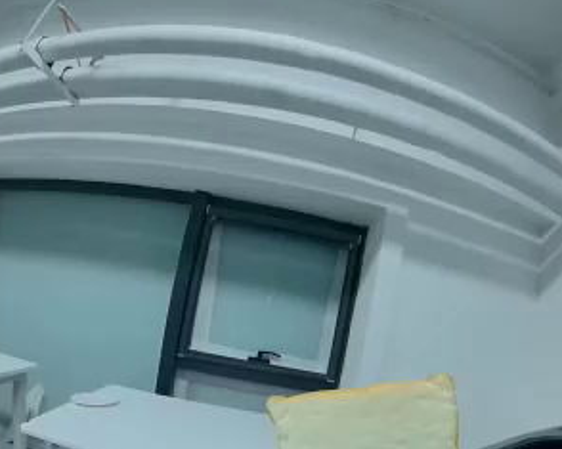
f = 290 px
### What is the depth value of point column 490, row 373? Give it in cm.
110.1 cm.

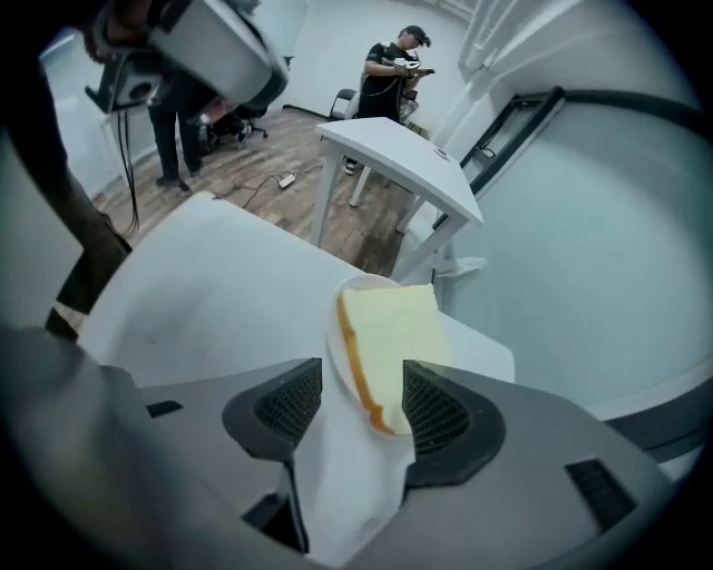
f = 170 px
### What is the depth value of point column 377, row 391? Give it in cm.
13.7 cm.

